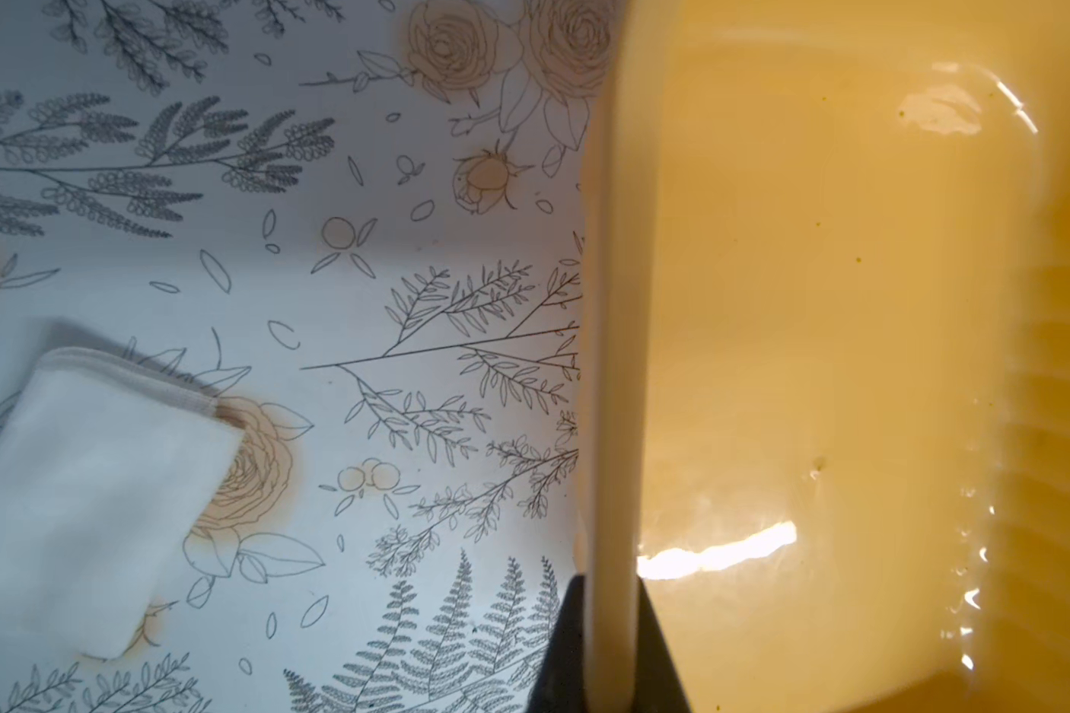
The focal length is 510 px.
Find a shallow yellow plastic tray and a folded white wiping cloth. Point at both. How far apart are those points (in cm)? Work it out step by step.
Shallow yellow plastic tray: at (850, 343), depth: about 13.9 cm
Folded white wiping cloth: at (74, 501), depth: about 14.9 cm
Offset in the image plane: about 22.5 cm
Depth offset = 14.9 - 13.9 = 1.0 cm
Straight-line distance = sqrt(offset in the image plane^2 + depth offset^2) = sqrt(22.5^2 + 1.0^2) = 22.5 cm
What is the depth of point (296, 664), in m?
0.178
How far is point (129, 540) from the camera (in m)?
0.154
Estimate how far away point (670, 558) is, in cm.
13.8
